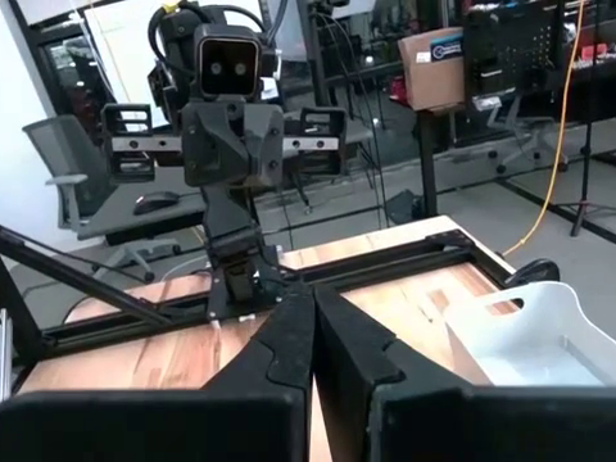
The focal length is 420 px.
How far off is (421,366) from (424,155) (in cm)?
272.5

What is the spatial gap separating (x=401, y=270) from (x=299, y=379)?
65.4 centimetres

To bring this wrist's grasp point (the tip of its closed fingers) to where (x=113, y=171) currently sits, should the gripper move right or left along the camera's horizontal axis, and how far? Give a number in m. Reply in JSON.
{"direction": "left", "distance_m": 0.149}

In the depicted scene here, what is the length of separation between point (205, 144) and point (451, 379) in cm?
26.3

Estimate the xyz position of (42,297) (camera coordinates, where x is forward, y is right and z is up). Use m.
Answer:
(2.667, -1.798, -0.449)

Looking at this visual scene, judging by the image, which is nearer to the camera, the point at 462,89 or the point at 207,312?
the point at 207,312

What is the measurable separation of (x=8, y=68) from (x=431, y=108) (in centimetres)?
304.0

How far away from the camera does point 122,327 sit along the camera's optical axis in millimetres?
674

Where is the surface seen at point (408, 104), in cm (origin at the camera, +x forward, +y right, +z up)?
(248.9, 58.6, 74.4)

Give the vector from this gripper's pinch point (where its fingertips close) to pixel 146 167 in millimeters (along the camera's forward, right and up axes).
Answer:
(201, -127, 67)

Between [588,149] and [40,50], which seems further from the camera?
[40,50]

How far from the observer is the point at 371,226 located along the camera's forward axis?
2904 millimetres

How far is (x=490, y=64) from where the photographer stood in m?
2.09

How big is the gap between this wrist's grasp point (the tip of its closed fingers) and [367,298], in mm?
564

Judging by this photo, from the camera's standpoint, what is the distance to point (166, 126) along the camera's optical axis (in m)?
0.31

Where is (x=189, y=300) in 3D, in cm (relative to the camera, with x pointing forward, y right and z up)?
(70.6, -20.7, -12.1)

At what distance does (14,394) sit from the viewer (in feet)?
1.94

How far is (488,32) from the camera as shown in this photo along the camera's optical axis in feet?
6.60

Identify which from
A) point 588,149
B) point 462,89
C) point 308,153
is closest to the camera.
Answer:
point 308,153

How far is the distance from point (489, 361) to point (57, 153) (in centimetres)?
285.4

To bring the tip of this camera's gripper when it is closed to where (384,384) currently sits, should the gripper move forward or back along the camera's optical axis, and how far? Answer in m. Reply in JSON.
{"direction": "back", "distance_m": 0.050}

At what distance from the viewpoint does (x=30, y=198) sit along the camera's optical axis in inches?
118.90

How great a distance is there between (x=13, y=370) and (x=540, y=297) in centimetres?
77.2

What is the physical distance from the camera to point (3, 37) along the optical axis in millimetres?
2901

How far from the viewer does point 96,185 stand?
272.1 cm

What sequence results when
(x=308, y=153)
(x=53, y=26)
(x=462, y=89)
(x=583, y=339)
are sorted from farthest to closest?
1. (x=53, y=26)
2. (x=462, y=89)
3. (x=583, y=339)
4. (x=308, y=153)

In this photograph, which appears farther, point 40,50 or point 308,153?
point 40,50
